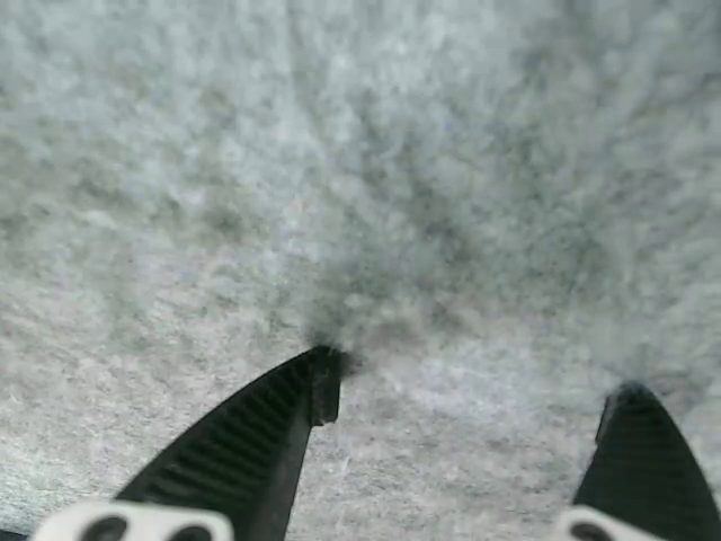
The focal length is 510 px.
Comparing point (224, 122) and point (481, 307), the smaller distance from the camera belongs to point (224, 122).
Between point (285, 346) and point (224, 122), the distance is 52 millimeters.
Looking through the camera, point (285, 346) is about 107 millimeters away.
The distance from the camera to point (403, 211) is 77 millimeters.
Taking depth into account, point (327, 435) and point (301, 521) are 69 millimeters apart.
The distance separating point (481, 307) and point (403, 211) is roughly 25 millimeters.
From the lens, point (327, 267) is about 88 millimeters away.
